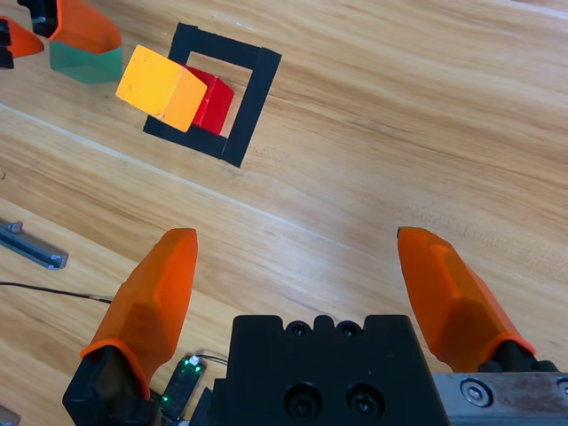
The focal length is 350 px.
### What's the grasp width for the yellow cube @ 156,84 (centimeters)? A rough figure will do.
Looks like 4 centimeters.

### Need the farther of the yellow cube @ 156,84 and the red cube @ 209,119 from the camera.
The red cube, I'd say.

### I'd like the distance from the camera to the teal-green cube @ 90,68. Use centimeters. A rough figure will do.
Around 29 centimeters.

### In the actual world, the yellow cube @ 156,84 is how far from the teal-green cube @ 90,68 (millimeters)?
~110 millimeters

